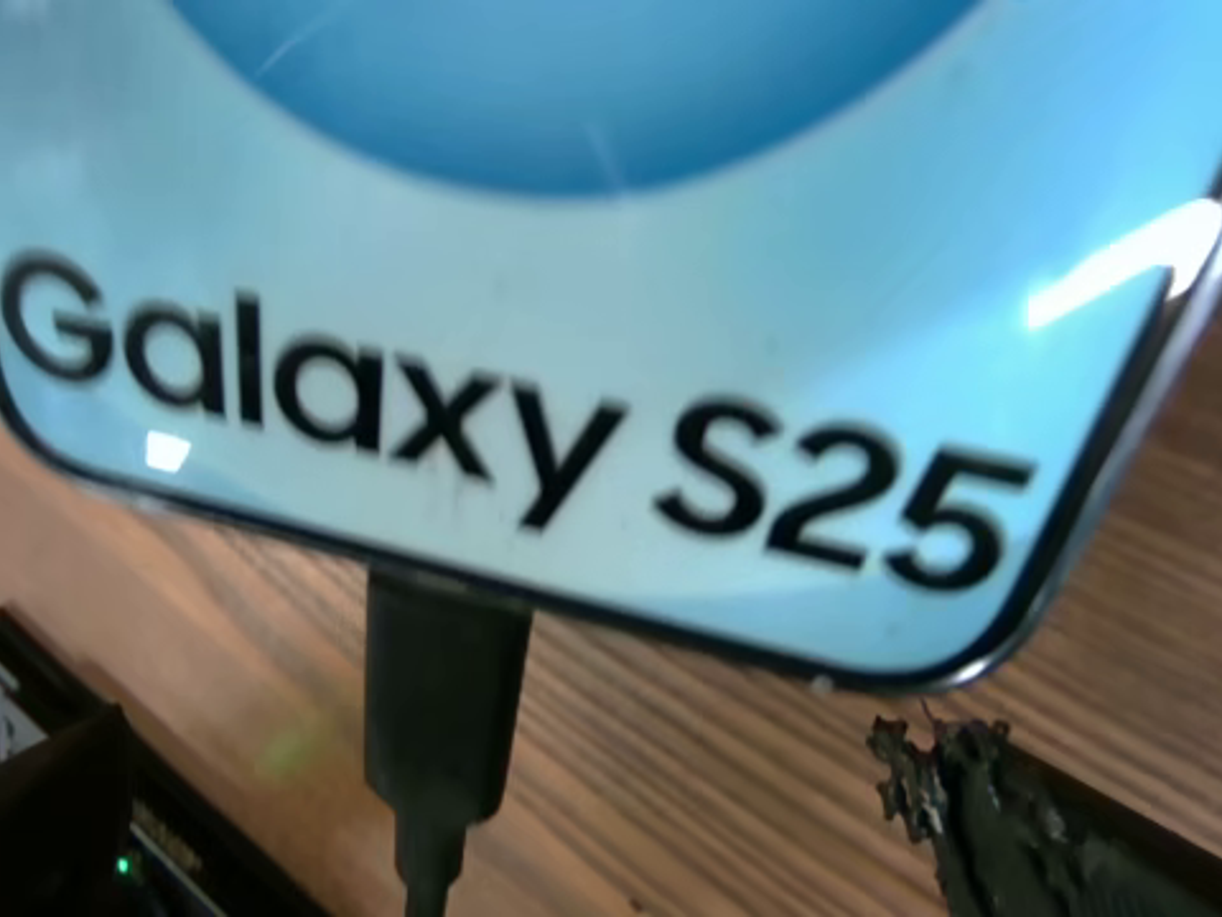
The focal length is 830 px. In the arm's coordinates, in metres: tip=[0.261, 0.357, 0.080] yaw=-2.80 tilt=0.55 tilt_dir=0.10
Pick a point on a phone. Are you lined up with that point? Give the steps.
Phone: at (655, 314)
Where the gripper would land: (530, 760)
Offset right in the image ≈ 0.024 m
Offset up in the image ≈ 0.056 m
Image right, in the arm's axes = (cos(yaw), sin(yaw)) = (cos(-2.80), sin(-2.80)) = (-0.942, -0.335)
Image up, in the arm's axes = (-sin(yaw), cos(yaw)) = (0.335, -0.942)
Move = offset right × image right + offset up × image up = 0.024 × (-0.942, -0.335) + 0.056 × (0.335, -0.942) = (-0.004, -0.061) m
Target = tip + move = (0.261, 0.357) + (-0.004, -0.061) = (0.257, 0.296) m
Distance to move = √((-0.004)² + (-0.061)²) = 0.061 m
Lined up (within 0.02 m)? 0.061 ≥ 0.02, so no
